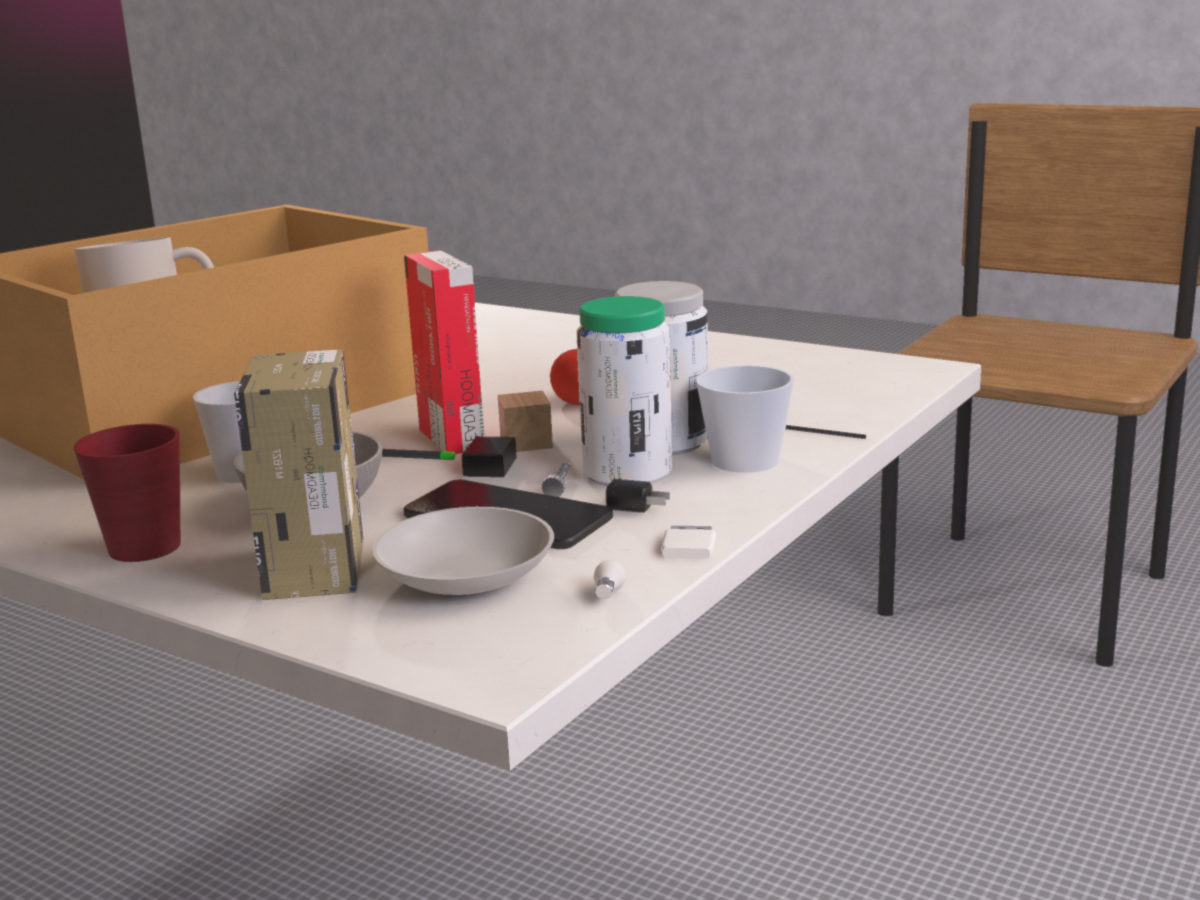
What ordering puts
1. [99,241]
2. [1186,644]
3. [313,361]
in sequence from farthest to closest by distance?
[1186,644]
[99,241]
[313,361]

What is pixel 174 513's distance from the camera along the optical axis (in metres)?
1.05

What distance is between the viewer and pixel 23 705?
2249mm

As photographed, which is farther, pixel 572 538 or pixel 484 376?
pixel 484 376

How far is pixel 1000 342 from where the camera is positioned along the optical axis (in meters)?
2.39

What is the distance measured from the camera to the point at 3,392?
130.6 cm

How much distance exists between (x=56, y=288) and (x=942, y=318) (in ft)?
10.91

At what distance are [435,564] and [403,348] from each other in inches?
17.58

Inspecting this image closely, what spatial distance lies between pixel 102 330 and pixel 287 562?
0.34 m

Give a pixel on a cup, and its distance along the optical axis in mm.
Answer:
(745,416), 1143 mm

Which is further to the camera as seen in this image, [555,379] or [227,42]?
[227,42]

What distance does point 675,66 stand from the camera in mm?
4518

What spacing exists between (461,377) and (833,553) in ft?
5.25

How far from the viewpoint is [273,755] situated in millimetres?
2073

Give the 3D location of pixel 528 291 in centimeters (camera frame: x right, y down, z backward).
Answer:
(-26.1, -57.8, -496.2)

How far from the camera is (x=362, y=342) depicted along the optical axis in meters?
1.36

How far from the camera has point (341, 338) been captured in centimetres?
134.4

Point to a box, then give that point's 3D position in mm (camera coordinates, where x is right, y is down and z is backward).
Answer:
(300, 473), at (-207, 16, -939)

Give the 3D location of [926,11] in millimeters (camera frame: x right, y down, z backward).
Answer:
(963, -1293, -4013)
